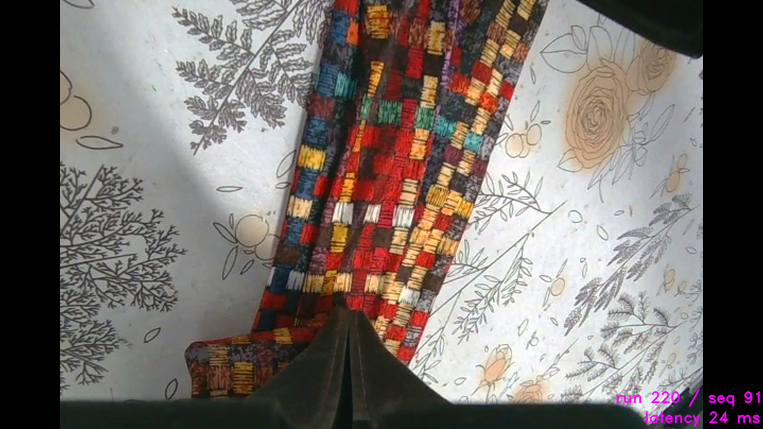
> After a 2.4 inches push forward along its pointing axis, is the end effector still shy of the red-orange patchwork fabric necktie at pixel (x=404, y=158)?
No.
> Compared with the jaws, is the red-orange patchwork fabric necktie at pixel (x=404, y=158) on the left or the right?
Right.
